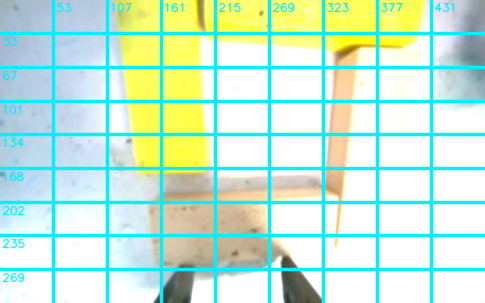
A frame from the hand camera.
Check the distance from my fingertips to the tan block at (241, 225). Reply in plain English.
approx 2.8 centimetres

